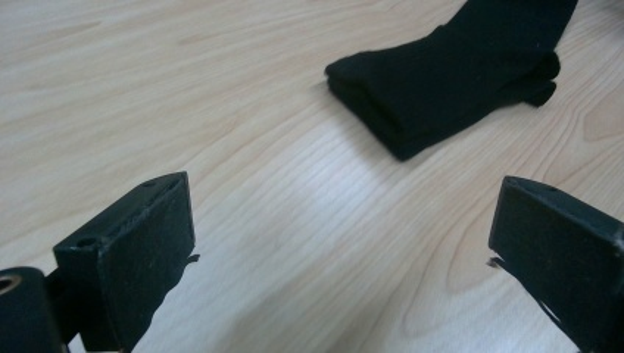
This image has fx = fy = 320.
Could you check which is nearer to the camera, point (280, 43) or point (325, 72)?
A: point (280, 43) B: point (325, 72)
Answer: B: point (325, 72)
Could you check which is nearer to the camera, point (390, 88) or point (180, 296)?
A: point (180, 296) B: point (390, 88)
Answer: A: point (180, 296)
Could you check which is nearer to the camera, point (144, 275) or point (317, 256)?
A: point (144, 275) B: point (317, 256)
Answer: A: point (144, 275)
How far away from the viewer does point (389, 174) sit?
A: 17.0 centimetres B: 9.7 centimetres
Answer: A: 17.0 centimetres
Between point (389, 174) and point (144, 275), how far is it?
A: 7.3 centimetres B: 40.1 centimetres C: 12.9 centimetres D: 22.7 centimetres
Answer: C: 12.9 centimetres
